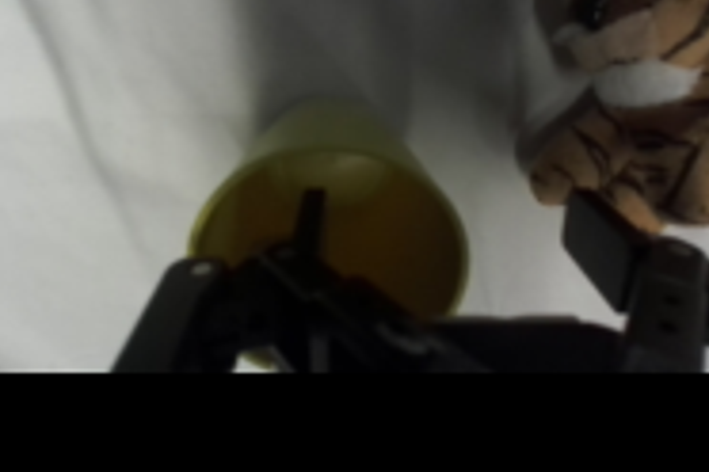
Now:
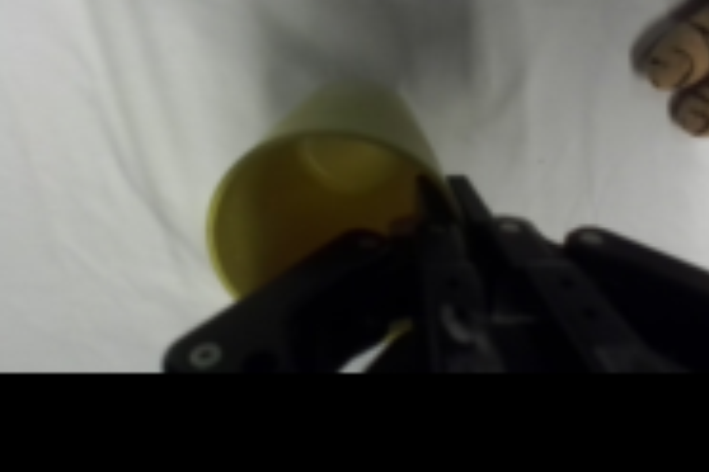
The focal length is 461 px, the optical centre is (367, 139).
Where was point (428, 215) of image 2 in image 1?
on the gripper
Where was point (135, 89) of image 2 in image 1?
out of view
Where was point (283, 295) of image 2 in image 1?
on the gripper
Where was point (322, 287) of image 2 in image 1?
on the gripper
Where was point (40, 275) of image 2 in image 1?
out of view
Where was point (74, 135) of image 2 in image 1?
out of view
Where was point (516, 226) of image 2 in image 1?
on the gripper
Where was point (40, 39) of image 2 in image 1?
out of view
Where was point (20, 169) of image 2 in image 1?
out of view
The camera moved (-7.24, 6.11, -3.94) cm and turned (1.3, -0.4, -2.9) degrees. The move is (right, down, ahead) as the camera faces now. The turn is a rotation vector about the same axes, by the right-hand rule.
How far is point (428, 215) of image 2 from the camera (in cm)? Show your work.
In image 1: it moves with the camera, so can't triangulate
Depth ≈ 11.9 cm
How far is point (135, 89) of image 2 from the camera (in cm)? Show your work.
In image 1: out of view, so can't triangulate
Depth ≈ 25.0 cm
